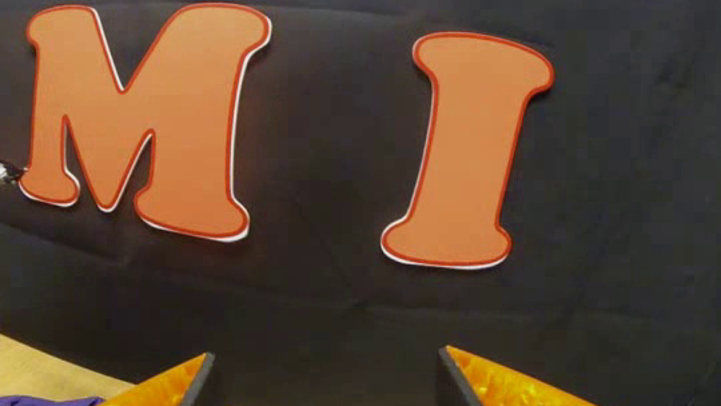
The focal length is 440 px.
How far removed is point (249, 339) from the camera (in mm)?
610

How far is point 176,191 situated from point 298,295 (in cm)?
23.4

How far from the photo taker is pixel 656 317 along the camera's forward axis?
60.6 cm

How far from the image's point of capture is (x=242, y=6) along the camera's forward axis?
481 mm

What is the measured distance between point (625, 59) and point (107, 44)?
745 millimetres

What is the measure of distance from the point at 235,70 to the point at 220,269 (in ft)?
1.01

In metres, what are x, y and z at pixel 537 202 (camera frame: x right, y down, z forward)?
(0.243, 0.001, 0.553)

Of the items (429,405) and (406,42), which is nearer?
(406,42)

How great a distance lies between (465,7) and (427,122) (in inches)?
7.12

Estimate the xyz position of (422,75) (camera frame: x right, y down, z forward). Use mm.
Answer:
(80, -178, 509)

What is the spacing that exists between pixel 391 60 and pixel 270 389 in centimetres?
59.7

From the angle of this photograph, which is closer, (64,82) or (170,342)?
(64,82)

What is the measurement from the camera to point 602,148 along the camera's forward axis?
53.7 cm

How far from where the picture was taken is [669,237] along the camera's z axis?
0.57 metres

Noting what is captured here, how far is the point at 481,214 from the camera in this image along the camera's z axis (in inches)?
21.80

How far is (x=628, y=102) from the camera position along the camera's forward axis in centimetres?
52.1

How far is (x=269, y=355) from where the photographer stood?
0.62m

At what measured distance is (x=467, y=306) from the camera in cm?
59.2

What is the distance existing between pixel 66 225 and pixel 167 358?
30.1cm

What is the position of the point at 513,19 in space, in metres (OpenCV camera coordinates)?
(0.209, -0.269, 0.495)
